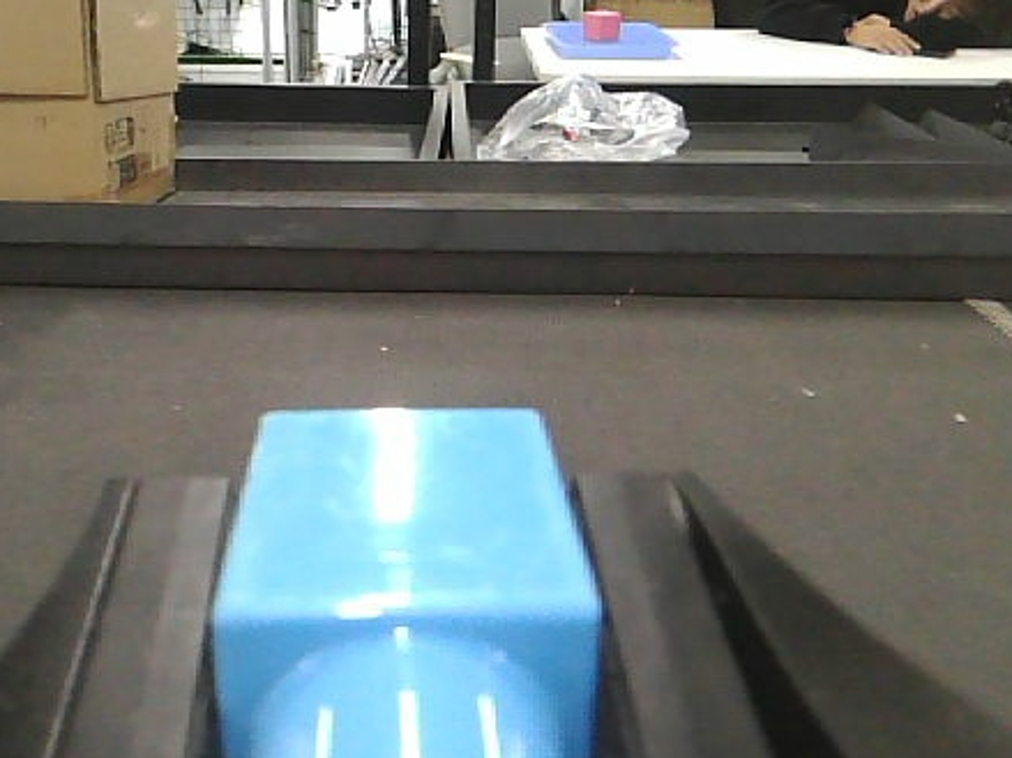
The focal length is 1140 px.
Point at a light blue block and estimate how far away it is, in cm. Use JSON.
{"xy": [409, 604], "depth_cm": 8.4}
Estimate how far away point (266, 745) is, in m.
0.078
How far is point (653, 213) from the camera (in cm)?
91.4
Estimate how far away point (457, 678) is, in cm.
7.9
